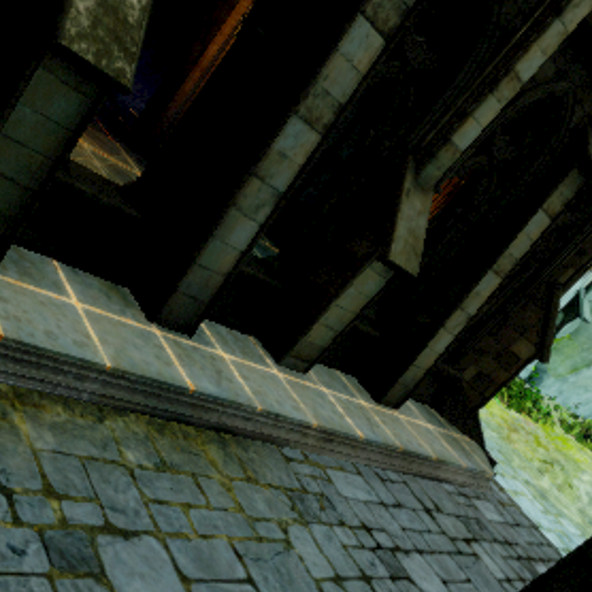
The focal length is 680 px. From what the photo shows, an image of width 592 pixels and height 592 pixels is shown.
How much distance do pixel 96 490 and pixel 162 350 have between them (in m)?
2.37

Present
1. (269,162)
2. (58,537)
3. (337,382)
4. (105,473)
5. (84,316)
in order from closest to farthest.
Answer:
1. (58,537)
2. (105,473)
3. (84,316)
4. (269,162)
5. (337,382)

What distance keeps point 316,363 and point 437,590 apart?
131 inches

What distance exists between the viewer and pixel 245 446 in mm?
7330

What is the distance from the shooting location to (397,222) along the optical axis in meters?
8.91

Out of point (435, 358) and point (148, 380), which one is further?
point (435, 358)

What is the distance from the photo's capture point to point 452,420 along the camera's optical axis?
45.7ft

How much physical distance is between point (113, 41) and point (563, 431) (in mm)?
19009

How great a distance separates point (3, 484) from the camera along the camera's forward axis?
4183 millimetres

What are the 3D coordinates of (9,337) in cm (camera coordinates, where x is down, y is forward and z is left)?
(33, 512, 229)

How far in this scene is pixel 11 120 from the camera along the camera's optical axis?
5294mm

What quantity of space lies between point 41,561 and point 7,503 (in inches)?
18.0

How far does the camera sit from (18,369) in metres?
5.24

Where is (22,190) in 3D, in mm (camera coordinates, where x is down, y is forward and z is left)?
(-920, 5700, 2391)

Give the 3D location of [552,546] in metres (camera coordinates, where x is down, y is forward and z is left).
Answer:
(4.52, 12.93, -4.44)

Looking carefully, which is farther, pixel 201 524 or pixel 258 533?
pixel 258 533

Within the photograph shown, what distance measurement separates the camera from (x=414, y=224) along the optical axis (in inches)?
363

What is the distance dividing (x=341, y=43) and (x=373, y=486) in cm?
535

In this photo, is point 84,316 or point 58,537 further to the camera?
point 84,316

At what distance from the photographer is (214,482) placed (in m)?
6.21

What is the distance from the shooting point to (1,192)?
5598 millimetres

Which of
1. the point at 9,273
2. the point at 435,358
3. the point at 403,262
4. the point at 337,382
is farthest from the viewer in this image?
the point at 435,358

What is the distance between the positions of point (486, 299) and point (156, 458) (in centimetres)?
716
